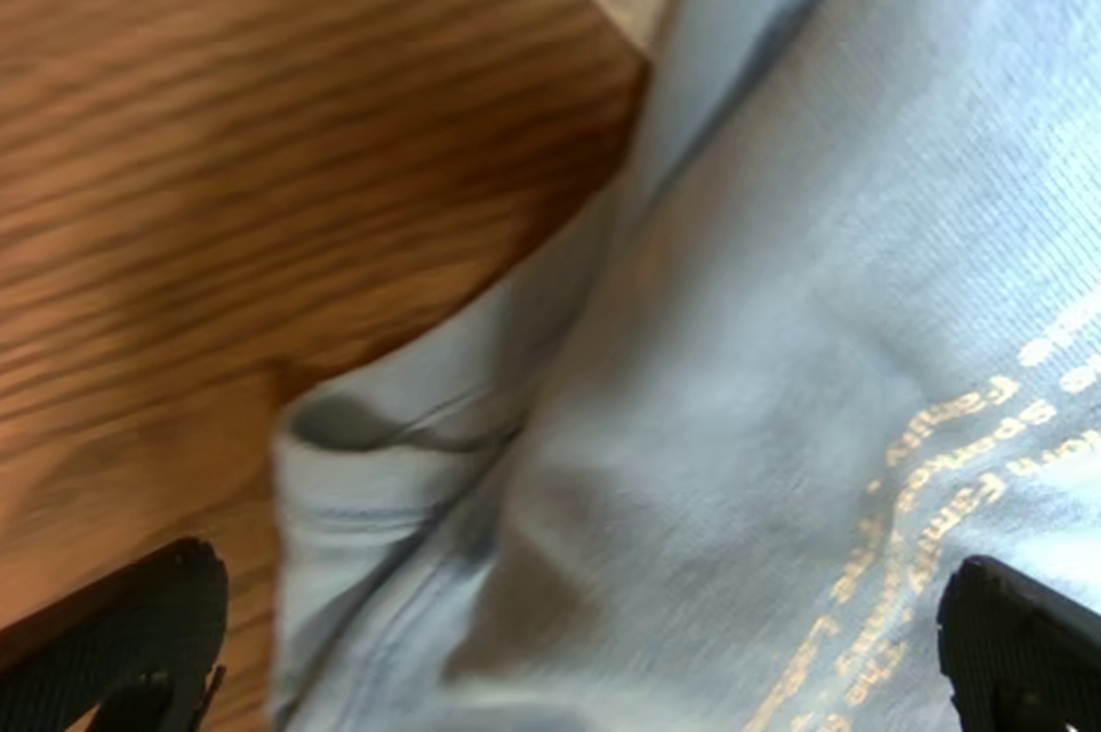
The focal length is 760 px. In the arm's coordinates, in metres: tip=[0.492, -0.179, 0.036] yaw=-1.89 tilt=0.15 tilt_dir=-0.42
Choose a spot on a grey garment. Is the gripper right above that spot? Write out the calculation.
Grey garment: pixel (915, 334)
Spot straight below the gripper: (580, 504)
Error right in the picture: about 0.048 m
Error up in the picture: about 0.025 m
Picture right, in the arm's axes = (cos(yaw), sin(yaw)) = (cos(-1.89), sin(-1.89)) = (-0.314, -0.949)
Picture up, in the arm's axes = (-sin(yaw), cos(yaw)) = (0.949, -0.314)
Move = error right * picture right + error up * picture up = 0.048 * (-0.314, -0.949) + 0.025 * (0.949, -0.314) = (0.009, -0.053) m
Target = tip + move = (0.492, -0.179) + (0.009, -0.053) = (0.501, -0.232) m
Distance to move = sqrt(0.009^2 + (-0.053)^2) = 0.054 m
Lined up (within 0.02 m)? 0.054 >= 0.02, so no
